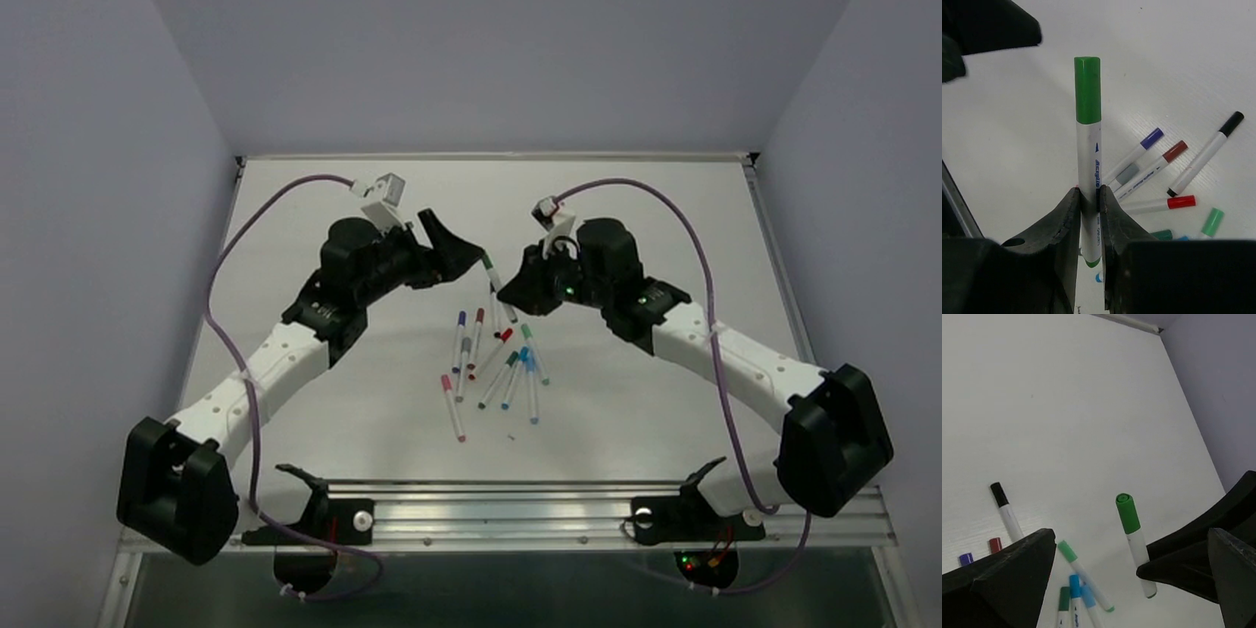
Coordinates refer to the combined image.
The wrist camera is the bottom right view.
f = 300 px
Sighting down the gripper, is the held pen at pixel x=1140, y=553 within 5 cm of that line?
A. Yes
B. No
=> B
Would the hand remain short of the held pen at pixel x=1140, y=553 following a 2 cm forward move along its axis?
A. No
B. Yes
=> B
